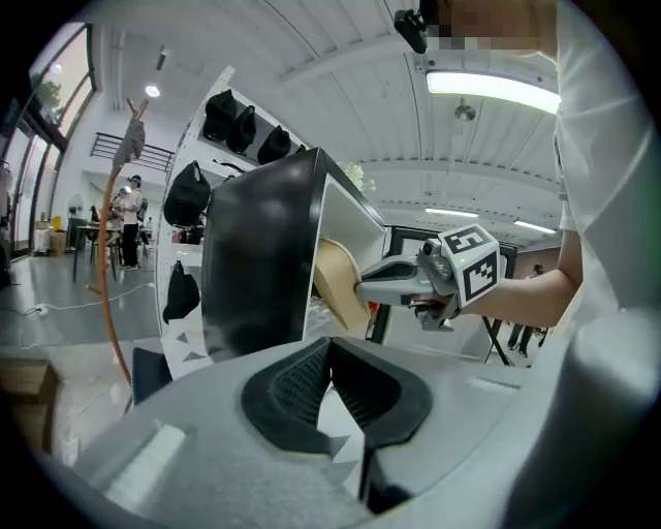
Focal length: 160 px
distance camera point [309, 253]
17.3 cm
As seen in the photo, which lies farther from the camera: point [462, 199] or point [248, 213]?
Point [462, 199]
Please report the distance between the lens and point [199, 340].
39.9 cm
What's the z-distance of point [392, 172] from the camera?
248.8 cm
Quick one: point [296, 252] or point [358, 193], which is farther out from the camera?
Point [358, 193]
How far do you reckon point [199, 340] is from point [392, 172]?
323.3 cm
